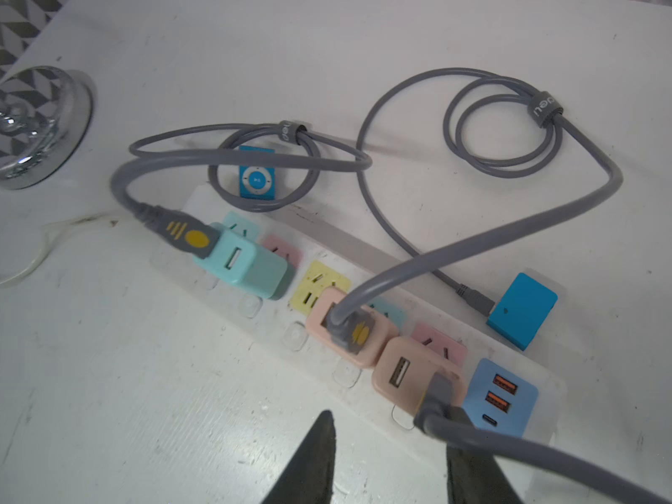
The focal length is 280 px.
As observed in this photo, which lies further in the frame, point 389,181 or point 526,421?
point 389,181

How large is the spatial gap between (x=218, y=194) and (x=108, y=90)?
0.931 feet

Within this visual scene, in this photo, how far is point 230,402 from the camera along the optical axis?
0.227 m

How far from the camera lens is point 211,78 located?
0.362 m

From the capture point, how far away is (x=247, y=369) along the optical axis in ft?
0.759

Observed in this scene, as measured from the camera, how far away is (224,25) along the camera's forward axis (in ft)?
1.274

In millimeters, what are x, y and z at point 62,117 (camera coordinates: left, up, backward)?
(319, 147, -386)

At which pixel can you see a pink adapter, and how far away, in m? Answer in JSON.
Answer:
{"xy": [405, 374], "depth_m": 0.119}

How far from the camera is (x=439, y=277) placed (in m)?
0.205

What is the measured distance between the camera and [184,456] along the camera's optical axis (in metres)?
0.226

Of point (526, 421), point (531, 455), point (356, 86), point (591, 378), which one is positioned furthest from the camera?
point (356, 86)

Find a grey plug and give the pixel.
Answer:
(439, 392)

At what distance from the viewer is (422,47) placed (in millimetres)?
287

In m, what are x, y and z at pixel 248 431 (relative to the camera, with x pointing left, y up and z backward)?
(0.064, -0.126, -0.216)

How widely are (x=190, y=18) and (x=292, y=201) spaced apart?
1.108 ft

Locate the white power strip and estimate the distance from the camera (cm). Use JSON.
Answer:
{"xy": [251, 306], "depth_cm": 20.1}

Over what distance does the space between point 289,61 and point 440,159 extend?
0.212m

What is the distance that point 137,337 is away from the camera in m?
0.272

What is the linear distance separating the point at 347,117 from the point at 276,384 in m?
0.235

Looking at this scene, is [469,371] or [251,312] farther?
[251,312]
